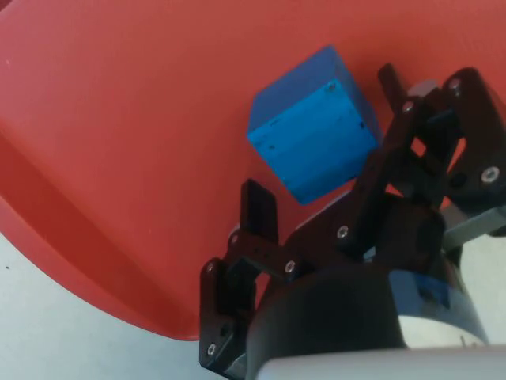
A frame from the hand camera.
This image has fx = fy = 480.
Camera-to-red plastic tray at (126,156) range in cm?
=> Roughly 28.9cm from the viewpoint.
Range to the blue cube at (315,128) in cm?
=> 21.2cm, roughly.
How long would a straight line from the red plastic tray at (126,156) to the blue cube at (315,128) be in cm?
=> I get 12.9cm.
